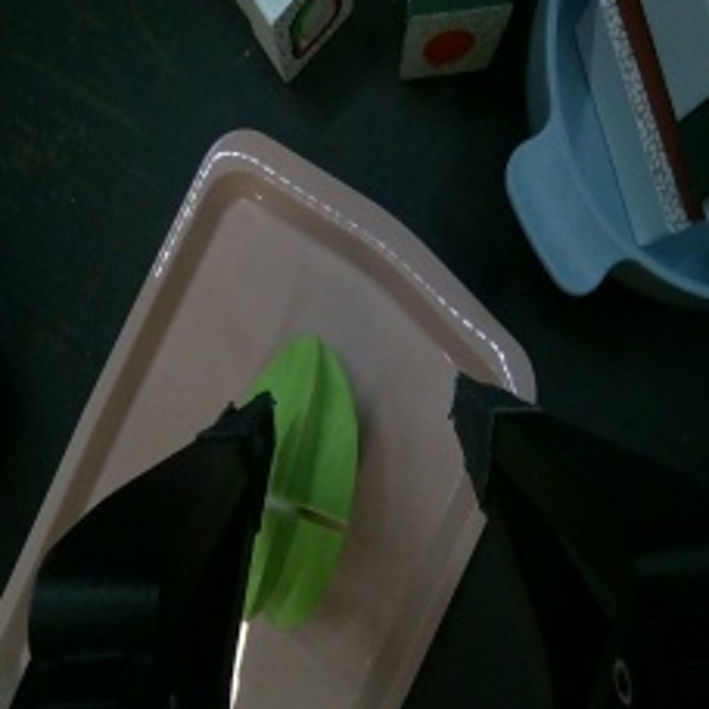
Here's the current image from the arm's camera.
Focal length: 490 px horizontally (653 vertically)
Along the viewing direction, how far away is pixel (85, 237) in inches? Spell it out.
eight inches
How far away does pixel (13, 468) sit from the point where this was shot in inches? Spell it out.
eight inches
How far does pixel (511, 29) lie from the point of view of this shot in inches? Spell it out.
eight inches
